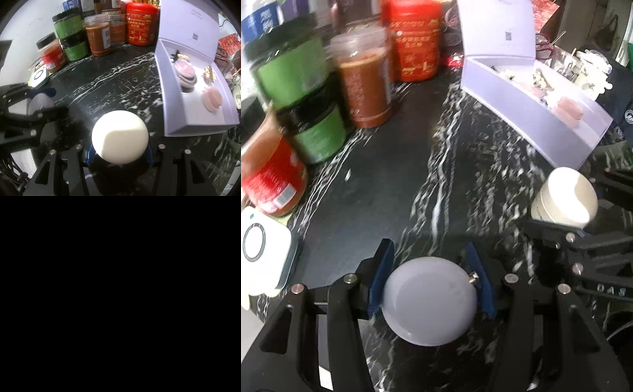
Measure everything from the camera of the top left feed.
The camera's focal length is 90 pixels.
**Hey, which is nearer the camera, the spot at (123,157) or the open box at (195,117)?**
The spot at (123,157).

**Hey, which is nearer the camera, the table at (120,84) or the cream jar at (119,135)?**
The cream jar.

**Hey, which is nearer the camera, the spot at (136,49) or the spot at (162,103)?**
The spot at (162,103).

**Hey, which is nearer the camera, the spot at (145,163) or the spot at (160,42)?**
The spot at (145,163).

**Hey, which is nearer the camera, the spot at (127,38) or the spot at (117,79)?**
The spot at (117,79).

